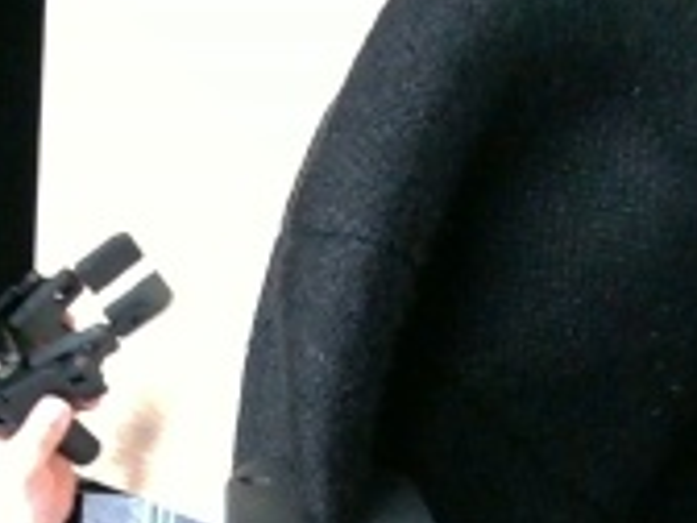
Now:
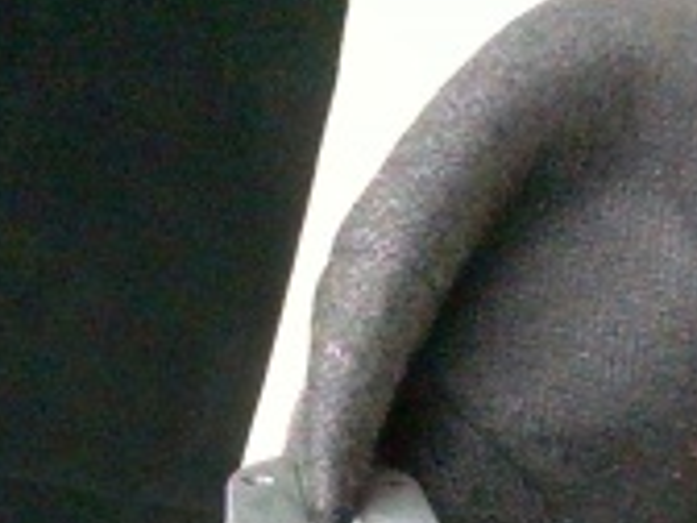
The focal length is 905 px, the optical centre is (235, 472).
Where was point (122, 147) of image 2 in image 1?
out of view
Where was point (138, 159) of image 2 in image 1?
out of view
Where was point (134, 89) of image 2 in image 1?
out of view
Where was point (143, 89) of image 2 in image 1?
out of view
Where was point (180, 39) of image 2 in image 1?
out of view
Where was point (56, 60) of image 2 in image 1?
out of view
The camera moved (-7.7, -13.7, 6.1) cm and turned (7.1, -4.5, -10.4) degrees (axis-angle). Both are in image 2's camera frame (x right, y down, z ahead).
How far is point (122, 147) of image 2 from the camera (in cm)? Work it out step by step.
Same point in image 1: out of view, so can't triangulate
Estimated depth ≈ 124.7 cm
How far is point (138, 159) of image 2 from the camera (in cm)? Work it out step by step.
Same point in image 1: out of view, so can't triangulate
Estimated depth ≈ 126.0 cm
